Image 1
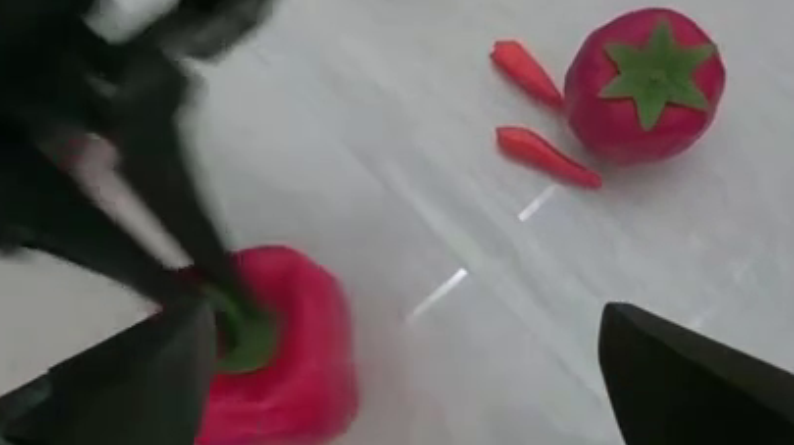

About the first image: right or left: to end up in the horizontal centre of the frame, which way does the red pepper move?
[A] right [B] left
[B]
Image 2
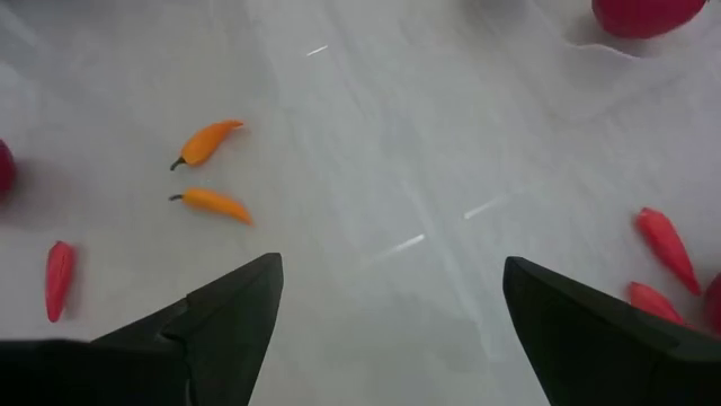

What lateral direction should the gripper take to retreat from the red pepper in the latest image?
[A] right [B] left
[B]
